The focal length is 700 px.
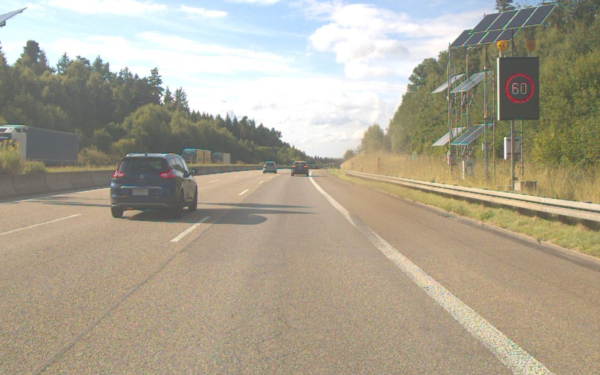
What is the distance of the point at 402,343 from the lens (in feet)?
19.8

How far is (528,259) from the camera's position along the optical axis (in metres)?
11.5

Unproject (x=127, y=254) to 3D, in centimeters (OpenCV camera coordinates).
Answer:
(-279, 103, 1128)

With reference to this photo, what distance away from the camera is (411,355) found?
5.68 m

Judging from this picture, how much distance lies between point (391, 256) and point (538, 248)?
140 inches

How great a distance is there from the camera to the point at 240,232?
15.3 metres

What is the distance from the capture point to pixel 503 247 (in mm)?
13048

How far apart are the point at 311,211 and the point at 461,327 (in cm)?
1521

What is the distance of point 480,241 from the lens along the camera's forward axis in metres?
14.2

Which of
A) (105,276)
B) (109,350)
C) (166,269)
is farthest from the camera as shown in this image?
(166,269)

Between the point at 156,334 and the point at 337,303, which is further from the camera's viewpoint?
the point at 337,303

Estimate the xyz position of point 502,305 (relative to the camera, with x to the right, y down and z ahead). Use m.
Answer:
(2.21, 1.23, 7.69)

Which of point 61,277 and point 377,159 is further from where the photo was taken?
point 377,159

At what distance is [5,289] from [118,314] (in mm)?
2001

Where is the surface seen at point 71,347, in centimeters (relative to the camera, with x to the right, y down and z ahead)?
(-189, 126, 581)

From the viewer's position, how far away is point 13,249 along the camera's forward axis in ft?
38.6

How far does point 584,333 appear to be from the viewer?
6.50 metres

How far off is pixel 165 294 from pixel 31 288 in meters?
1.63

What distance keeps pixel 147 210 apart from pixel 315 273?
741 cm

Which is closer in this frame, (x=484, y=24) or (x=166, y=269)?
(x=166, y=269)

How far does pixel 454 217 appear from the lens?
800 inches

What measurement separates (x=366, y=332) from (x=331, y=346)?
1.86 feet

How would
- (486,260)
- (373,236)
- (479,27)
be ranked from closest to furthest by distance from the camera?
(486,260) → (373,236) → (479,27)
